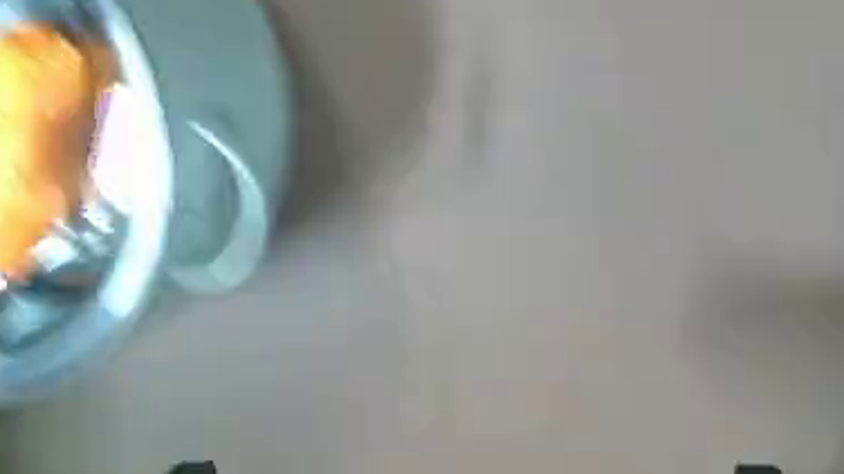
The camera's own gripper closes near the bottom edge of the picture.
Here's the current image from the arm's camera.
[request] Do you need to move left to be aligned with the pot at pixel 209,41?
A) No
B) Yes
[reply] B)
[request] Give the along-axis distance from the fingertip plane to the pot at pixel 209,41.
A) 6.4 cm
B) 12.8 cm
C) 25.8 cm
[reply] C)
